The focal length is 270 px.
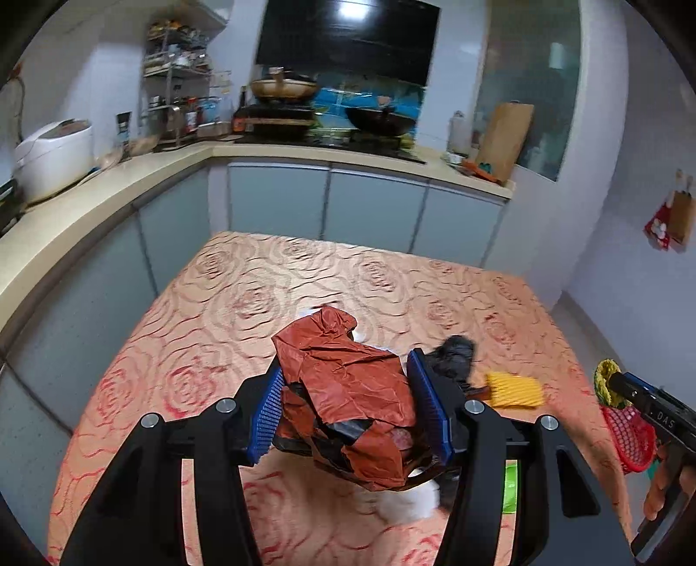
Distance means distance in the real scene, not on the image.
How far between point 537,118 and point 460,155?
0.562 m

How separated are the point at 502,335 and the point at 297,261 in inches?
13.39

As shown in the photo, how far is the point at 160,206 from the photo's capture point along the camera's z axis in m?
0.534

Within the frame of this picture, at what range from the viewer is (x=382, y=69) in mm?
976

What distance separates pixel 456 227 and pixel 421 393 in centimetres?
106.6

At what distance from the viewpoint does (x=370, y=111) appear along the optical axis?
0.856 metres

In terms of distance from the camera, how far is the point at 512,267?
0.944 metres

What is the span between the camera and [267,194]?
886mm

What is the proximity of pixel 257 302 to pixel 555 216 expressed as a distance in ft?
3.184

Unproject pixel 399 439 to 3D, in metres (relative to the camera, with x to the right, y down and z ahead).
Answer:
(0.018, 0.052, 0.082)

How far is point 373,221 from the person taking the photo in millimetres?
985

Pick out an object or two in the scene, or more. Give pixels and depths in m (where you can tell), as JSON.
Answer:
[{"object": "yellow foam net sleeve", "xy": [516, 390]}, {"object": "rose-patterned orange tablecloth", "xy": [261, 296], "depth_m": 0.346}]

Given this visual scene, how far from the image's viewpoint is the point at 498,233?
3.373 feet

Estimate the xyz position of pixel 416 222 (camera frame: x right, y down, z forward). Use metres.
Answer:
(0.267, -0.261, 0.998)

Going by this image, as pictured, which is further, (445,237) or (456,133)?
(456,133)

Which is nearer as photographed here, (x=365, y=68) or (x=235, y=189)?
(x=235, y=189)

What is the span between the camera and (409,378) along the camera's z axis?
10.3 cm

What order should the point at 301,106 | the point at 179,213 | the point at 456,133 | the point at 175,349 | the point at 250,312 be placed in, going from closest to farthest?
1. the point at 175,349
2. the point at 250,312
3. the point at 179,213
4. the point at 301,106
5. the point at 456,133
